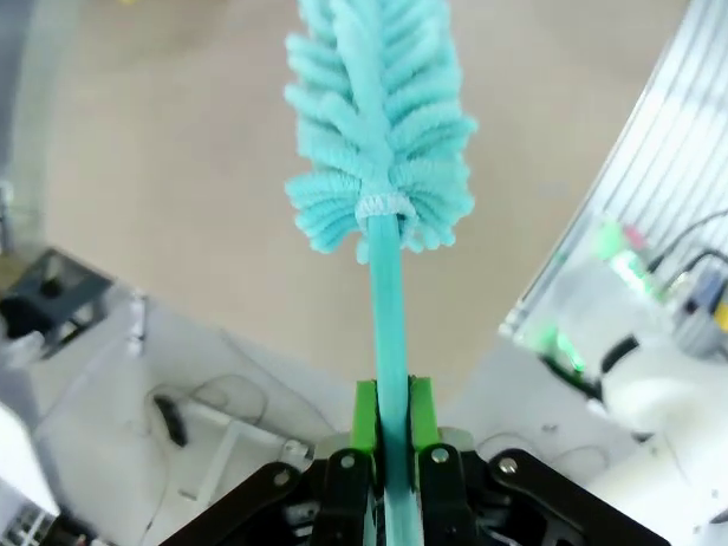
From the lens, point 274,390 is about 173.0 cm away.
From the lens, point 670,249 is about 52.3 cm away.
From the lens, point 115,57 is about 37.1 cm away.
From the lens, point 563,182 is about 38.7 cm away.
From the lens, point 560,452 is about 168.6 cm away.
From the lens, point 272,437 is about 182.9 cm away.
